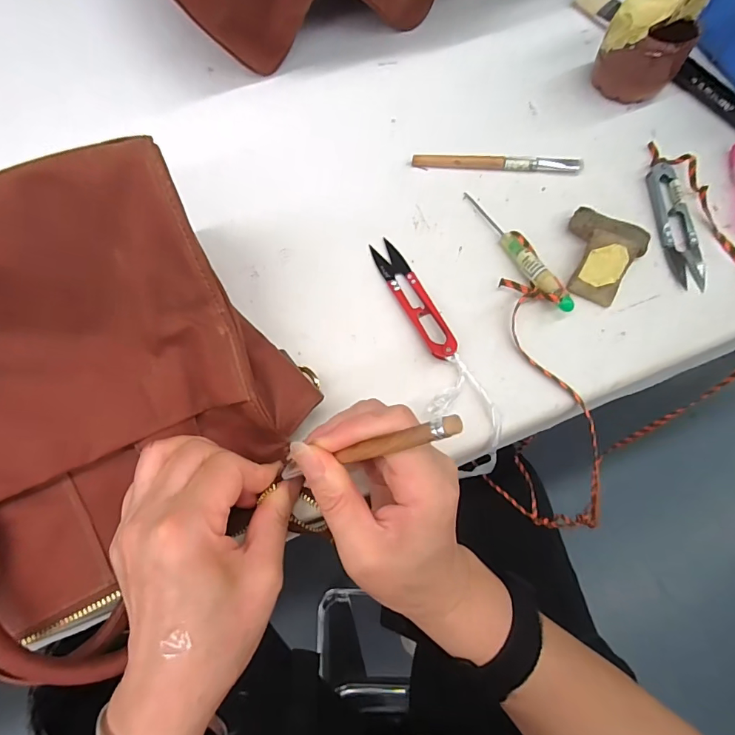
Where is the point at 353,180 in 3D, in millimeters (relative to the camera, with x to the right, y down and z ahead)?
(-12, -146, 344)

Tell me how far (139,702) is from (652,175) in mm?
451

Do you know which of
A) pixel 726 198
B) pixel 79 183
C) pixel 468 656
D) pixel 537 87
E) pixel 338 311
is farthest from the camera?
pixel 537 87

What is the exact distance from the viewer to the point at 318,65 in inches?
15.29

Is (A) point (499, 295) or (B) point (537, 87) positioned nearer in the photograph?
(A) point (499, 295)

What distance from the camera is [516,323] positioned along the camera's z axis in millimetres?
295

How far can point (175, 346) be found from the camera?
23.6 centimetres

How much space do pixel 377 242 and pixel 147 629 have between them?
26.8 centimetres

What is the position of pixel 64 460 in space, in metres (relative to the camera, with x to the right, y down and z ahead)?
(-0.159, 0.049, 0.217)

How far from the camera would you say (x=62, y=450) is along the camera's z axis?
0.22 m

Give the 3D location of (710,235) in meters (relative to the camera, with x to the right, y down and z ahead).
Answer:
(0.240, -0.092, 0.321)

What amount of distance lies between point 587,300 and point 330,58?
0.30 meters

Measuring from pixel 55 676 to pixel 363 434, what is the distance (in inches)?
7.62

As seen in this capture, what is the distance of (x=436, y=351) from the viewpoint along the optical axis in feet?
0.93

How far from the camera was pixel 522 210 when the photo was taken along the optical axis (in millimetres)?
334

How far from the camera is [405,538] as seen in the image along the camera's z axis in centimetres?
20.0

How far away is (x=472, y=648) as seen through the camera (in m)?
0.23

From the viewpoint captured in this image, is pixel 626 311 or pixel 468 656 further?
pixel 626 311

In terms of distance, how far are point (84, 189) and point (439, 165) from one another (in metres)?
0.25

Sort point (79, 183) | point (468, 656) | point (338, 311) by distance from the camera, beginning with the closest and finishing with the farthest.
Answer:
point (79, 183) < point (468, 656) < point (338, 311)

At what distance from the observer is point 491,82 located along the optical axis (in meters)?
0.38

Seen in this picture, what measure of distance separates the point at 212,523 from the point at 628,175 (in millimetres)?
379
